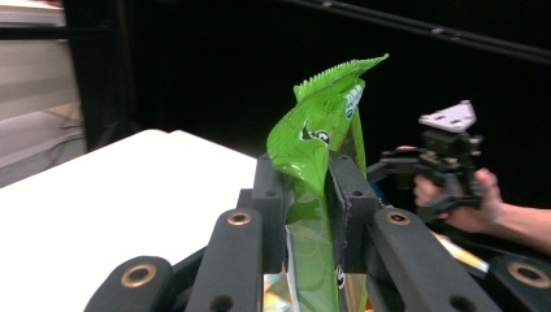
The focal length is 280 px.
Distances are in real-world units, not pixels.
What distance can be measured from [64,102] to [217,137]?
0.983m

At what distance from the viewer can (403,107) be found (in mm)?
1184

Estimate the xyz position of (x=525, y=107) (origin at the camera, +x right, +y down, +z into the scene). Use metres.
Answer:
(0.944, -0.185, 1.057)

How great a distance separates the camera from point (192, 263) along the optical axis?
0.218 ft

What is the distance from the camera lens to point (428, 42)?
42.36 inches

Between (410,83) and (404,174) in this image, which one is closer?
(404,174)

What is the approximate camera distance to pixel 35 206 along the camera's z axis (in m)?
0.381

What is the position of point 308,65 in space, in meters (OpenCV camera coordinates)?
(0.141, -0.391, 1.215)

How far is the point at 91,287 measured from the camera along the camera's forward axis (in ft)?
0.965

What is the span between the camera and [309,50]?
119.6 centimetres

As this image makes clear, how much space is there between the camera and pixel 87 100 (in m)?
1.277

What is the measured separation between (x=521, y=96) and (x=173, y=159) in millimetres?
1251

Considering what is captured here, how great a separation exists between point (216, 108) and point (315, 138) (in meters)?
1.371

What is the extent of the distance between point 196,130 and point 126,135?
0.371 meters

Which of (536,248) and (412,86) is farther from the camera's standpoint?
(412,86)

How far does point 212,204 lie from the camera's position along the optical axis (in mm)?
453

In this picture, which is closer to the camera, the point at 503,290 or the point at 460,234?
the point at 503,290

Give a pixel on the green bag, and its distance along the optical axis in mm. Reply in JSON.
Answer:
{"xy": [319, 139], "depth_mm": 94}
